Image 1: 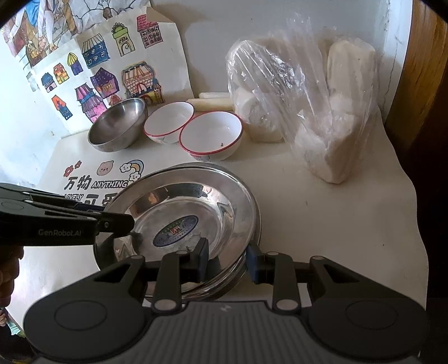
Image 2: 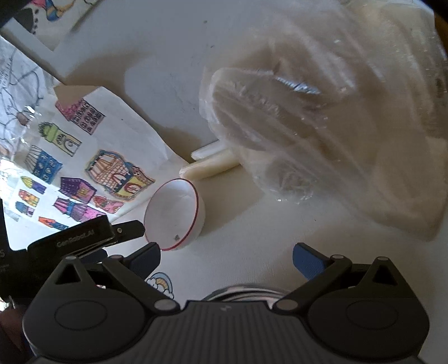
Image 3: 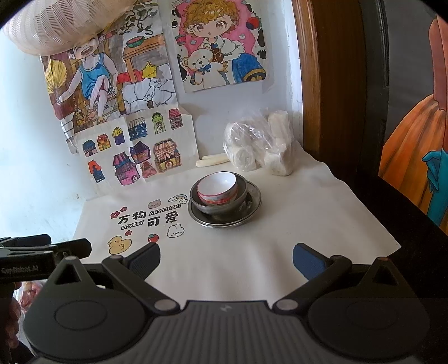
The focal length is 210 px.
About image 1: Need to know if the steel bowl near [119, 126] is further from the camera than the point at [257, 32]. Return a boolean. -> True
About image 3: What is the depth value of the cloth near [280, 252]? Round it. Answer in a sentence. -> The cloth near [280, 252] appears at a camera distance of 0.36 m.
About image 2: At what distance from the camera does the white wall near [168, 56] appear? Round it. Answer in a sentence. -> Measured from the camera, the white wall near [168, 56] is 0.16 m away.
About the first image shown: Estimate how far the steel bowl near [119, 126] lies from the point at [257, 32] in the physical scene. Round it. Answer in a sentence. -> The Euclidean distance from the point at [257, 32] to the steel bowl near [119, 126] measures 0.29 m.
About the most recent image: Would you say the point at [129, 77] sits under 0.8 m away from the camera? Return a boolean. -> True
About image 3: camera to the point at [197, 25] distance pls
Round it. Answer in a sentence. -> Relative to the camera, the point at [197, 25] sits at a depth of 0.43 m.
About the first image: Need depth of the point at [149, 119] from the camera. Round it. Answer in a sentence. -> The camera depth at the point at [149, 119] is 0.32 m.
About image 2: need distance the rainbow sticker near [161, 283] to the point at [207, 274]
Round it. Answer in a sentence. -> Going straight from the rainbow sticker near [161, 283] to the point at [207, 274] covers 0.07 m.
